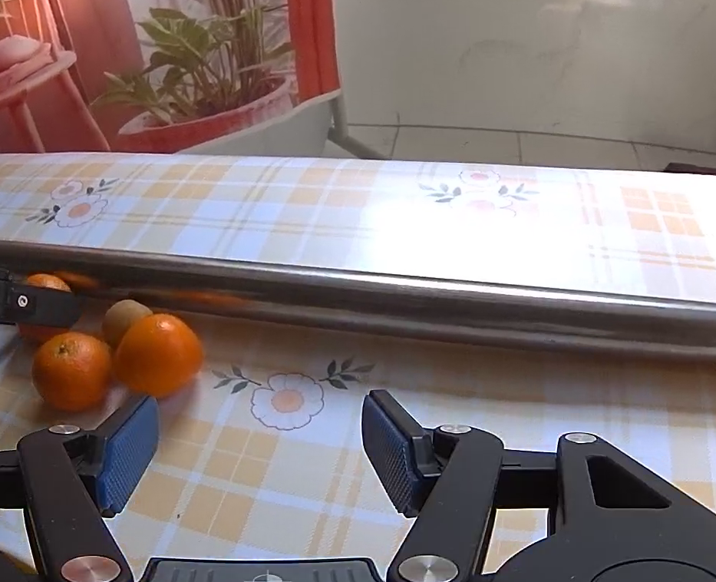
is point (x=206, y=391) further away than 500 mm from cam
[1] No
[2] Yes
[1] No
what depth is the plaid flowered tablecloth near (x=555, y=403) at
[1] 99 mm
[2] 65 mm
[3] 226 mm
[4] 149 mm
[3] 226 mm
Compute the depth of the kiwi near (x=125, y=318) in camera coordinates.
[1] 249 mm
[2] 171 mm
[1] 249 mm
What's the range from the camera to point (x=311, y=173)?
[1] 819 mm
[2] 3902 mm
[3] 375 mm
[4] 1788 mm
[3] 375 mm
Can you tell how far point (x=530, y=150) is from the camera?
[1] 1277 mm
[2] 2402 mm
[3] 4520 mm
[1] 1277 mm
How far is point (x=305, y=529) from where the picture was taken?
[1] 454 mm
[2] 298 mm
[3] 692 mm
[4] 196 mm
[4] 196 mm
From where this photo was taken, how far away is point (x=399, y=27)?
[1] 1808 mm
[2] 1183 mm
[2] 1183 mm
